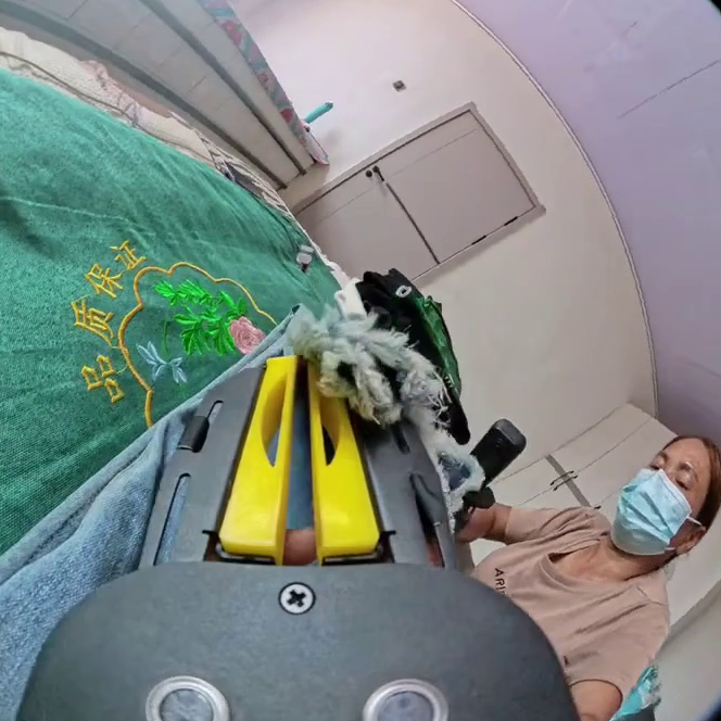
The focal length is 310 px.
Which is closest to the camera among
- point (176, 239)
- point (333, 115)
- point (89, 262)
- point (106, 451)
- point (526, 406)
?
point (106, 451)

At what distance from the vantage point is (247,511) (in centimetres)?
6.4

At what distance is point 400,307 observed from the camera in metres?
0.863

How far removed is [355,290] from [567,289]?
2.434m

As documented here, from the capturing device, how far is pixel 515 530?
55.2 centimetres

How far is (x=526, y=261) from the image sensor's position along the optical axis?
2404 mm

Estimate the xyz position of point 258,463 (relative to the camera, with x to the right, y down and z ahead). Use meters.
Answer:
(-0.027, 0.028, 0.076)

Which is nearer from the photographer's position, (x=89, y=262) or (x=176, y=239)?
(x=89, y=262)

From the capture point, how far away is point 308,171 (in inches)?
94.23

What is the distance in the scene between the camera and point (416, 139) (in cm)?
222.3

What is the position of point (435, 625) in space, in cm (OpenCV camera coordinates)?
(1.6, 4.7, 4.2)

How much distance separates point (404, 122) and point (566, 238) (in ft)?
5.629

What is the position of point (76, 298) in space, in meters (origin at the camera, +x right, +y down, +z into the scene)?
(-0.176, -0.041, 0.135)

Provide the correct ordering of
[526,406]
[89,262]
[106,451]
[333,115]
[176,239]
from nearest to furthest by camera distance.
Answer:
[106,451] < [89,262] < [176,239] < [333,115] < [526,406]

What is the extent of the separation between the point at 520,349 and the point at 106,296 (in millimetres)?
2952

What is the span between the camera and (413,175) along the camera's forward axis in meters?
2.321

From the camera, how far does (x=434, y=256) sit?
8.213ft

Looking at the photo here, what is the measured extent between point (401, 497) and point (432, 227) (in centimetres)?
269.3

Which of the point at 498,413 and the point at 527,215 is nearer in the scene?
the point at 527,215

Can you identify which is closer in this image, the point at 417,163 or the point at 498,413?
the point at 417,163

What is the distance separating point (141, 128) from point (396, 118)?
265.7 centimetres

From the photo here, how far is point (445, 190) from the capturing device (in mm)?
2330

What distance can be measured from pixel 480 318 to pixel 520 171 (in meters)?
1.357
